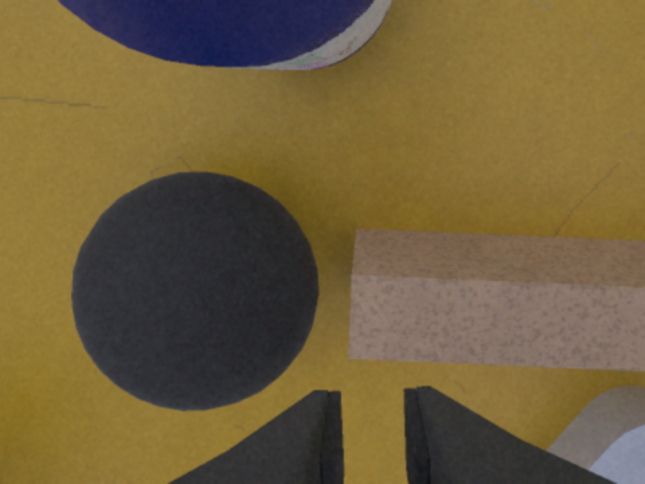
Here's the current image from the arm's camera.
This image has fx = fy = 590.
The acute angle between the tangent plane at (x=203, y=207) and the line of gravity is 28°.
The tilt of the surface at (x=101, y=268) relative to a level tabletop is 39°.
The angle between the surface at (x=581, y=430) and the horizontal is 90°.
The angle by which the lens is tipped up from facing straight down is 17°.
